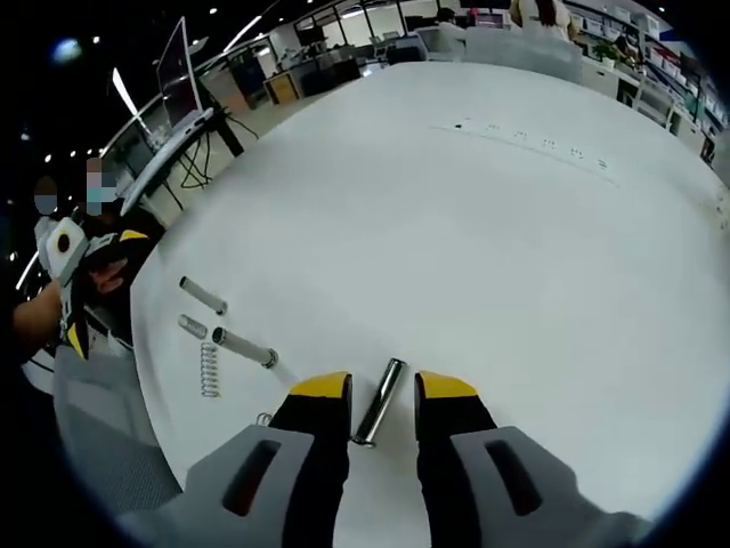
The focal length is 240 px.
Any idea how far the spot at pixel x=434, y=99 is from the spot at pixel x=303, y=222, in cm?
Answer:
36
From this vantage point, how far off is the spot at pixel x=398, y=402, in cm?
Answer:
13
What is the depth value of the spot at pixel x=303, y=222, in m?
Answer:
0.25
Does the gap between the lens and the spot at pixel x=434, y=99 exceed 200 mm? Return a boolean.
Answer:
true
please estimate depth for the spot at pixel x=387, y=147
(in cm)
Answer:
30
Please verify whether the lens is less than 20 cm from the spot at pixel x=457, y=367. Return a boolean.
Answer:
true
